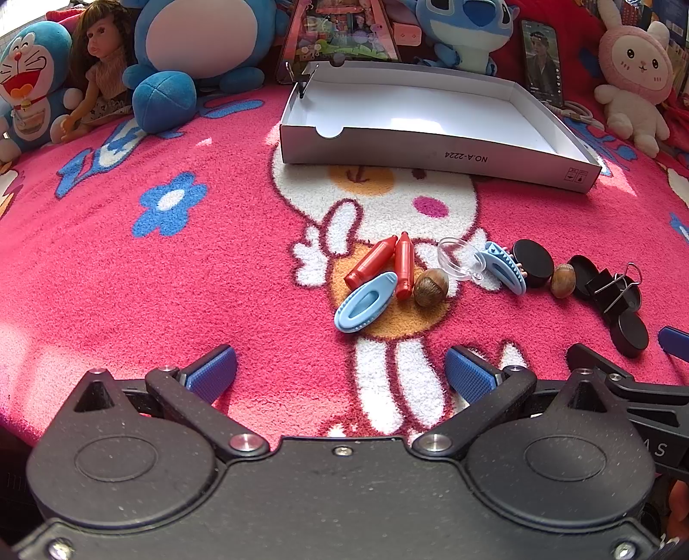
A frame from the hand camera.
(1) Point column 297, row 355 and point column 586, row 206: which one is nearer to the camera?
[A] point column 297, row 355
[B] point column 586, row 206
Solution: [A] point column 297, row 355
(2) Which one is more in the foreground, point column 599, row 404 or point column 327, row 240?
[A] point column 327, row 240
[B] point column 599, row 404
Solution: [B] point column 599, row 404
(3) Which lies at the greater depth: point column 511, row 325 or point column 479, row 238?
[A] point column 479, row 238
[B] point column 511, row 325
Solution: [A] point column 479, row 238
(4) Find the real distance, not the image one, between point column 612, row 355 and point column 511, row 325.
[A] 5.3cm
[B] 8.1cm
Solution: [B] 8.1cm
